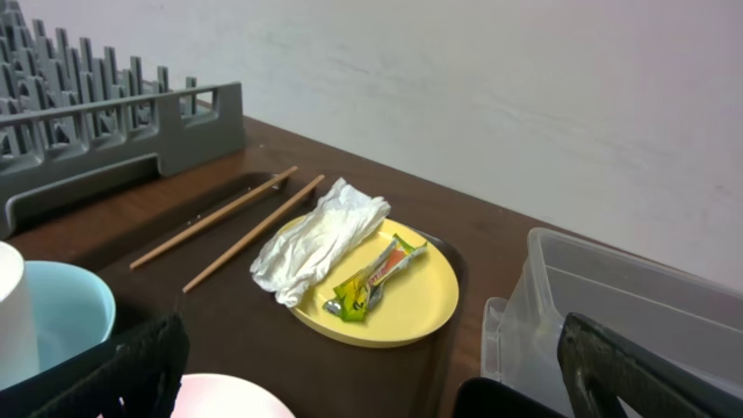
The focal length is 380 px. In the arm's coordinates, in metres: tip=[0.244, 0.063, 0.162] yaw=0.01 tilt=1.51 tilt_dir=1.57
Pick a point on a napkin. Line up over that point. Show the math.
Napkin: pixel (303, 251)
Going straight down, the gripper lands: below the image
Error right in the image ~ -0.040 m
Error up in the image ~ 0.227 m
Image right, in the arm's axes = (cos(yaw), sin(yaw)) = (cos(0.01), sin(0.01)) = (1.000, 0.010)
Image up, in the arm's axes = (-sin(yaw), cos(yaw)) = (-0.010, 1.000)
Move = error right * image right + error up * image up = -0.040 * (1.000, 0.010) + 0.227 * (-0.010, 1.000) = (-0.042, 0.227) m
Goal = tip + move = (0.244, 0.063) + (-0.042, 0.227) = (0.202, 0.290) m
Length of the move = sqrt((-0.042)**2 + 0.227**2) = 0.231 m
Lined up to begin with (within 0.02 m)? 0.231 >= 0.02, so no
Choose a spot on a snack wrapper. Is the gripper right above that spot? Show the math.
Snack wrapper: pixel (360, 292)
Going straight down, the gripper lands: below the image
Error right in the image ~ 0.018 m
Error up in the image ~ 0.194 m
Image right, in the arm's axes = (cos(yaw), sin(yaw)) = (cos(0.01), sin(0.01)) = (1.000, 0.010)
Image up, in the arm's axes = (-sin(yaw), cos(yaw)) = (-0.010, 1.000)
Move = error right * image right + error up * image up = 0.018 * (1.000, 0.010) + 0.194 * (-0.010, 1.000) = (0.016, 0.194) m
Goal = tip + move = (0.244, 0.063) + (0.016, 0.194) = (0.260, 0.257) m
Length of the move = sqrt(0.016**2 + 0.194**2) = 0.195 m
Lined up (within 0.02 m)? 0.195 >= 0.02, so no
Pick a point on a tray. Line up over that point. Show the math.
Tray: pixel (333, 379)
Going straight down, the gripper lands: below the image
Error right in the image ~ 0.003 m
Error up in the image ~ 0.115 m
Image right, in the arm's axes = (cos(yaw), sin(yaw)) = (cos(0.01), sin(0.01)) = (1.000, 0.010)
Image up, in the arm's axes = (-sin(yaw), cos(yaw)) = (-0.010, 1.000)
Move = error right * image right + error up * image up = 0.003 * (1.000, 0.010) + 0.115 * (-0.010, 1.000) = (0.002, 0.115) m
Goal = tip + move = (0.244, 0.063) + (0.002, 0.115) = (0.246, 0.178) m
Length of the move = sqrt(0.002**2 + 0.115**2) = 0.115 m
Lined up to begin with (within 0.02 m)? 0.115 >= 0.02, so no
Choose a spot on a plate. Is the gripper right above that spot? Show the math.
Plate: pixel (416, 307)
Going straight down, the gripper lands: below the image
Error right in the image ~ 0.072 m
Error up in the image ~ 0.199 m
Image right, in the arm's axes = (cos(yaw), sin(yaw)) = (cos(0.01), sin(0.01)) = (1.000, 0.010)
Image up, in the arm's axes = (-sin(yaw), cos(yaw)) = (-0.010, 1.000)
Move = error right * image right + error up * image up = 0.072 * (1.000, 0.010) + 0.199 * (-0.010, 1.000) = (0.070, 0.200) m
Goal = tip + move = (0.244, 0.063) + (0.070, 0.200) = (0.314, 0.263) m
Length of the move = sqrt(0.070**2 + 0.200**2) = 0.212 m
Lined up (within 0.02 m)? 0.212 >= 0.02, so no
